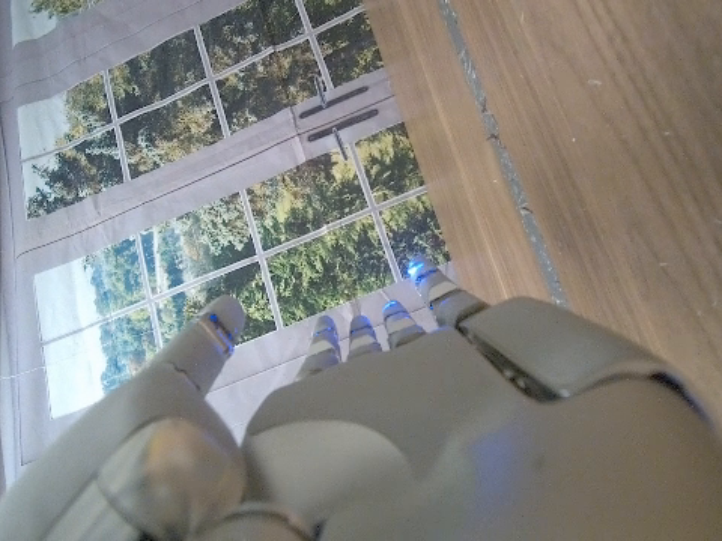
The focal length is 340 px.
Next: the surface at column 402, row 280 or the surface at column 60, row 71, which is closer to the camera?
surface at column 402, row 280
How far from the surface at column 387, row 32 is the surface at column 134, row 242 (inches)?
20.2
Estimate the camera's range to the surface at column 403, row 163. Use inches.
21.8
